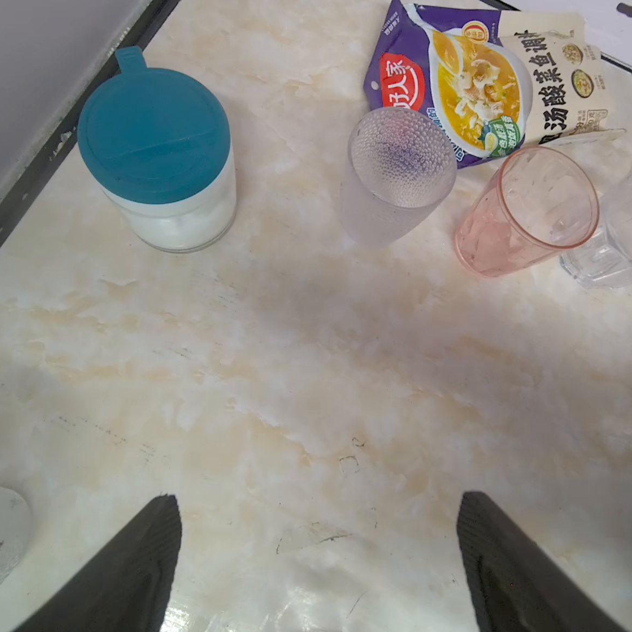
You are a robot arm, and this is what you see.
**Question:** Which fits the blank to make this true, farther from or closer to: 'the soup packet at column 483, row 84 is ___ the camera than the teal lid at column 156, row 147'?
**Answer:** Farther from

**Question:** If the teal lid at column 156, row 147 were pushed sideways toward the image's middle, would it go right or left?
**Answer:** Right

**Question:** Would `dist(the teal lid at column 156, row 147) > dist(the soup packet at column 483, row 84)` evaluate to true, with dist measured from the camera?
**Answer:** No

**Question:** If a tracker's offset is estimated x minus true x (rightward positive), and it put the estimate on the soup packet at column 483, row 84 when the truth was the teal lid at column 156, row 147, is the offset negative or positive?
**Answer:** Positive

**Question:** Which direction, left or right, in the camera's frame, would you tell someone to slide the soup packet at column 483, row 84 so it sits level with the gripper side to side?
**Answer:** Left

